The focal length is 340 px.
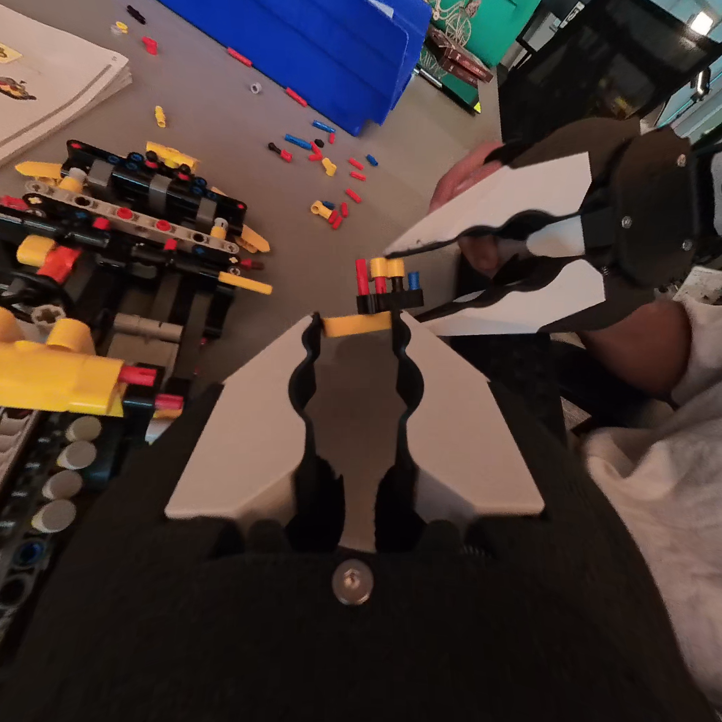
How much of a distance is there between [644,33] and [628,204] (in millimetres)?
1202

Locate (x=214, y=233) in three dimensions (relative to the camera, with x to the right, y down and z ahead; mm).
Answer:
(-77, -69, 177)

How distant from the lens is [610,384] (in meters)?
0.389

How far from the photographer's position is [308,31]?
11.55 inches

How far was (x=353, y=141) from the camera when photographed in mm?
355

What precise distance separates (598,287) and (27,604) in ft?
0.784

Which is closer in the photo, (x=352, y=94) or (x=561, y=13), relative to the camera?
(x=352, y=94)

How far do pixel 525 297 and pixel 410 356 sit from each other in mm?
83

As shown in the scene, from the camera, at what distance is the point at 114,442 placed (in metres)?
0.117

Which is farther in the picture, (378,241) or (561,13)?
(561,13)

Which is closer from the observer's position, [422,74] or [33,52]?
[33,52]

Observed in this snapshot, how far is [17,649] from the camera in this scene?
3.66 inches

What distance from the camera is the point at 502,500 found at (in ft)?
0.217

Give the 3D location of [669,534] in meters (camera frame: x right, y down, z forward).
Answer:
(0.192, 0.107, 0.217)

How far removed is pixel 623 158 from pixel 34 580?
0.846ft

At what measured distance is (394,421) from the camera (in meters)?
0.208

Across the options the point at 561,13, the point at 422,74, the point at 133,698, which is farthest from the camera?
the point at 561,13

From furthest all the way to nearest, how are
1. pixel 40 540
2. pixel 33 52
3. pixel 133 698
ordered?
pixel 33 52, pixel 40 540, pixel 133 698

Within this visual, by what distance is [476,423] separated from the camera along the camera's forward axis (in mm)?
82

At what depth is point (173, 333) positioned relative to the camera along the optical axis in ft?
0.469

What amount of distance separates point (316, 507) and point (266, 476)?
0.103 meters

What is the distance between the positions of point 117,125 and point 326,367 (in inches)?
8.21

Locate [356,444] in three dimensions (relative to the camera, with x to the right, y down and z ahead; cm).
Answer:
(-0.2, 4.5, 18.8)
